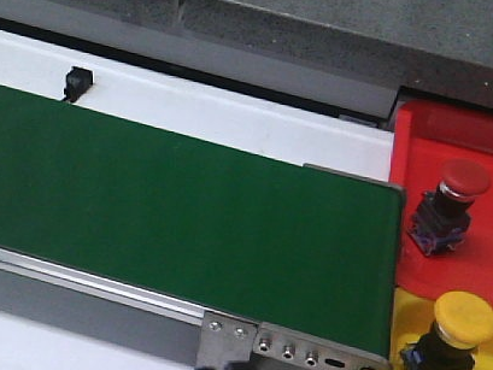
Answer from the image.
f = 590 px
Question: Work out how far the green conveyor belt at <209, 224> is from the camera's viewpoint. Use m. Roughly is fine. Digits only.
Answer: 0.39

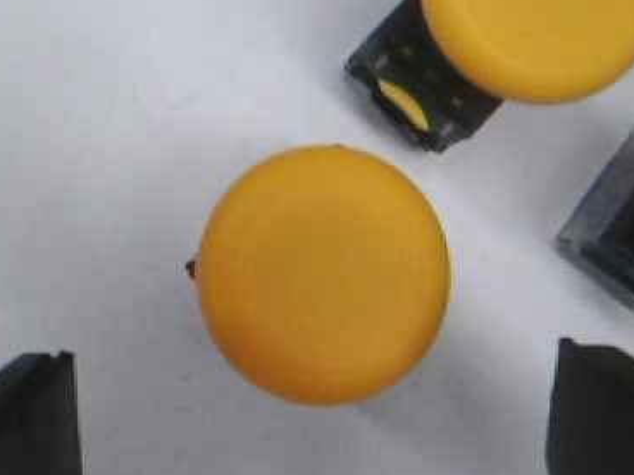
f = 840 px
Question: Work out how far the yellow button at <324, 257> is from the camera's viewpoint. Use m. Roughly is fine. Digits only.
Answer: 0.12

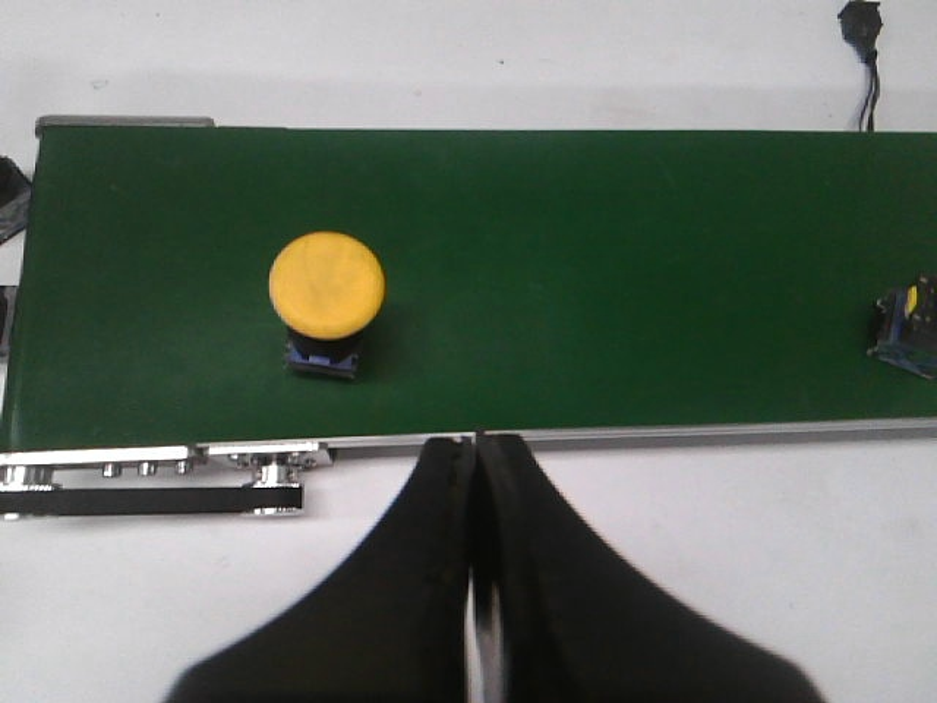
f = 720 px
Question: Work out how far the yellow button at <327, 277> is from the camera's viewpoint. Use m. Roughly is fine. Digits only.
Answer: 0.26

